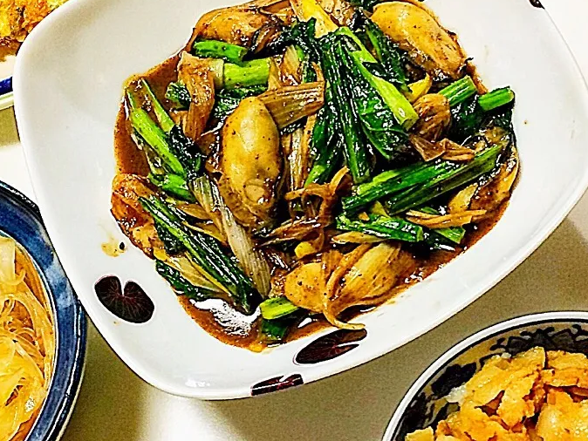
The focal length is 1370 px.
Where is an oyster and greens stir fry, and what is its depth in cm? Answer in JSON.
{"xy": [311, 157], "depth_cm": 46.9}
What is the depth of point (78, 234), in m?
0.46
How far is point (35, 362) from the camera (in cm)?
46.8
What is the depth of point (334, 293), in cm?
44.7
